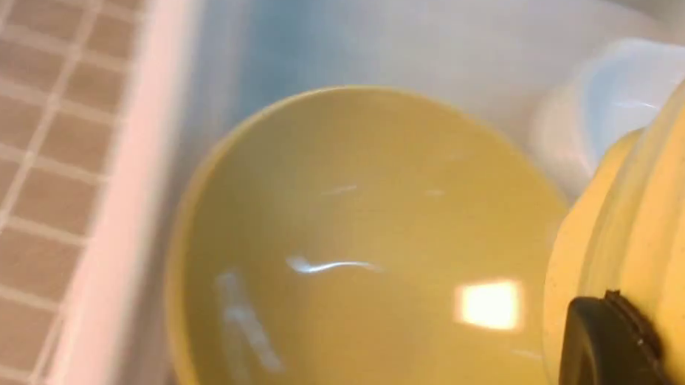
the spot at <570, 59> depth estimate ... 523 mm
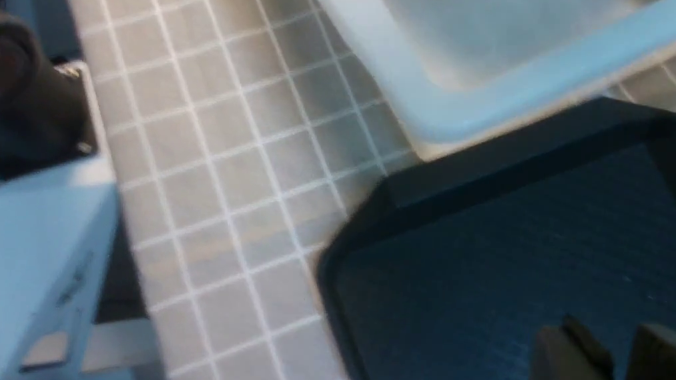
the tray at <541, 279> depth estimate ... 413 mm
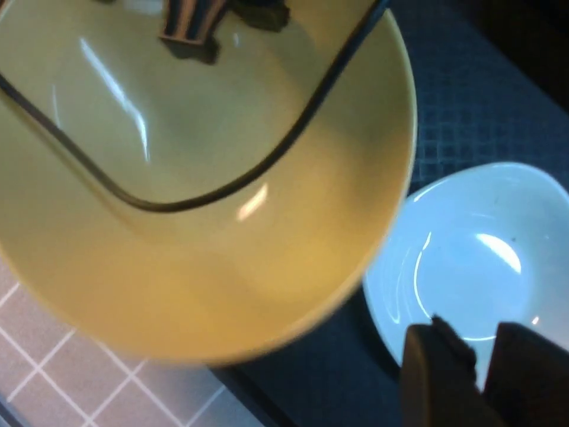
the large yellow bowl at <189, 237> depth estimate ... 327 mm
